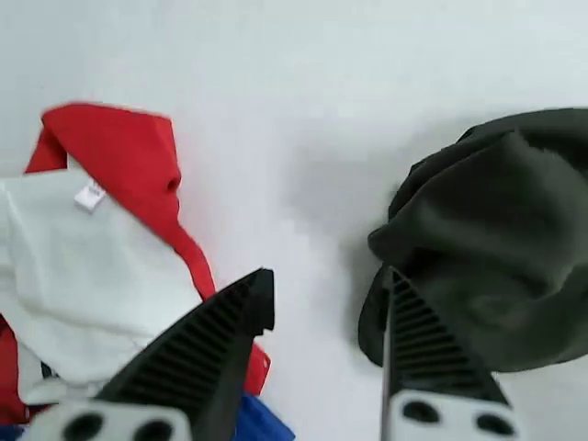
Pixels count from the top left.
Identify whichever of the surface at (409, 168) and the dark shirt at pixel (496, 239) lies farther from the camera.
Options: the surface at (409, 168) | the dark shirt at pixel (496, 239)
the surface at (409, 168)
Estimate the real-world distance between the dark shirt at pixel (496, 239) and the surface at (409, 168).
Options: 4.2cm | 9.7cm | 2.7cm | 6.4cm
9.7cm
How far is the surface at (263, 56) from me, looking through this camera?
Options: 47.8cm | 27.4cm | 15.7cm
27.4cm
